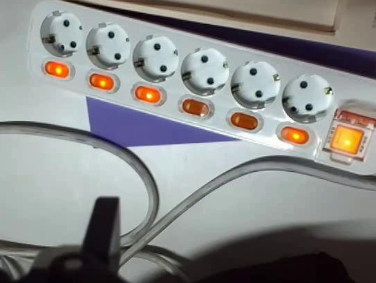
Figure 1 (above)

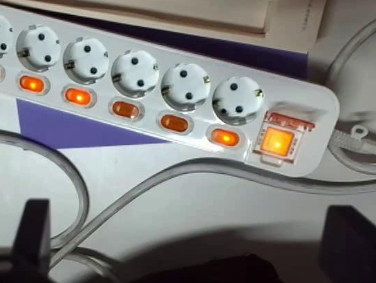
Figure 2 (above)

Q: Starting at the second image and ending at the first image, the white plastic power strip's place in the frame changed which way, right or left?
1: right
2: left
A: 1
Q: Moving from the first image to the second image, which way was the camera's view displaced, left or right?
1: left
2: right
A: 2
